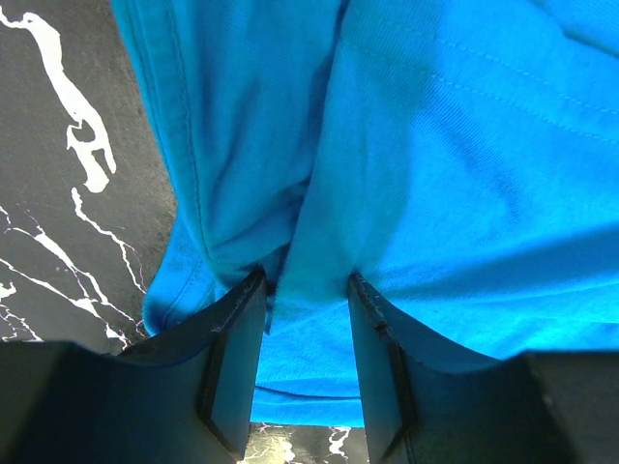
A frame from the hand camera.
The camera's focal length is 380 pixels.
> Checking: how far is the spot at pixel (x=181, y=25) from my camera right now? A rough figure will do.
9 cm.
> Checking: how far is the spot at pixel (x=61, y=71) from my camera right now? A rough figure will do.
10 cm.
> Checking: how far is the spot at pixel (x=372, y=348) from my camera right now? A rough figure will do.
10 cm.
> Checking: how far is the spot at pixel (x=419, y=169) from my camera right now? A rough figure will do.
11 cm.
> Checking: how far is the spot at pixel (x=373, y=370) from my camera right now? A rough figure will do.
10 cm.
